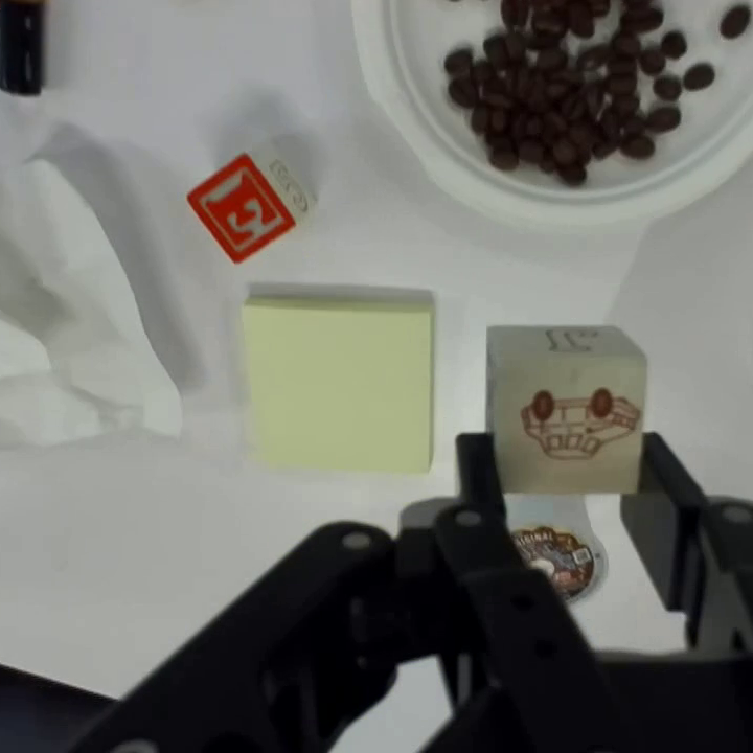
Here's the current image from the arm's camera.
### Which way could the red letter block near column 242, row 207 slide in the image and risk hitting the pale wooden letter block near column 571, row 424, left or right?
Right

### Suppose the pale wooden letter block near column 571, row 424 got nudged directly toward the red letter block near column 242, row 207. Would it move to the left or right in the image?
Left

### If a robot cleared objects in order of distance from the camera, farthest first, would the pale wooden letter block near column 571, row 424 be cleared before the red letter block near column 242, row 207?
No

